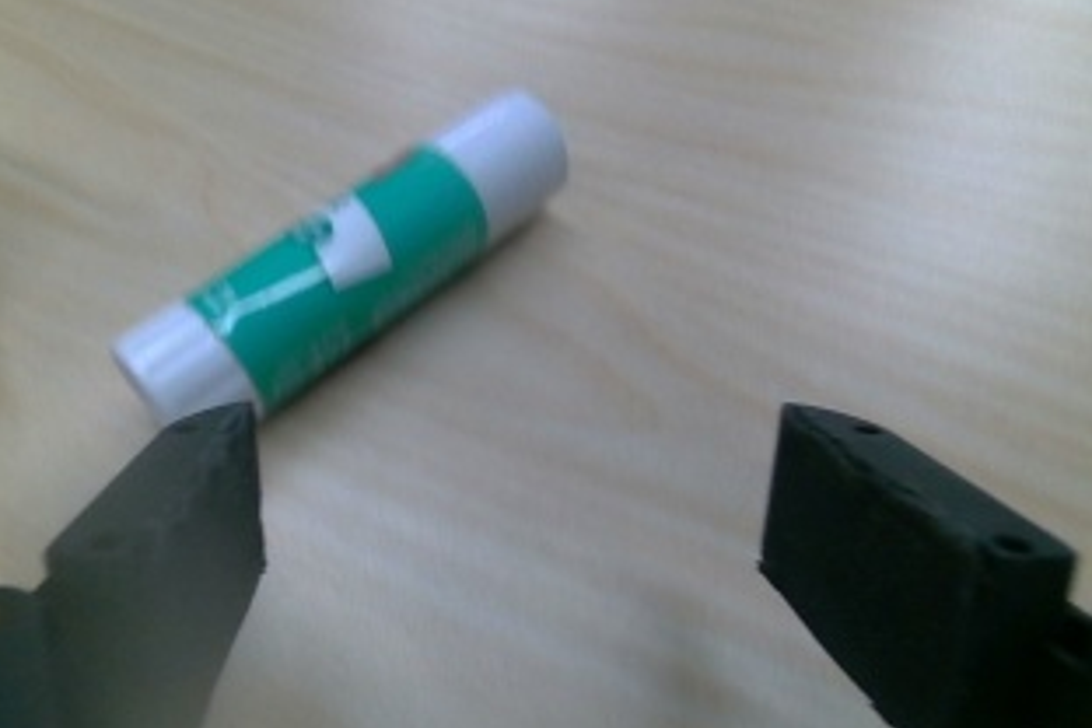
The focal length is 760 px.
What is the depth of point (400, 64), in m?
0.210
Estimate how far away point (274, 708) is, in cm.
12.0
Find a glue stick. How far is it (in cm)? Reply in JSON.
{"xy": [264, 327], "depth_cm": 13.4}
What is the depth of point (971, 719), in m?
0.068
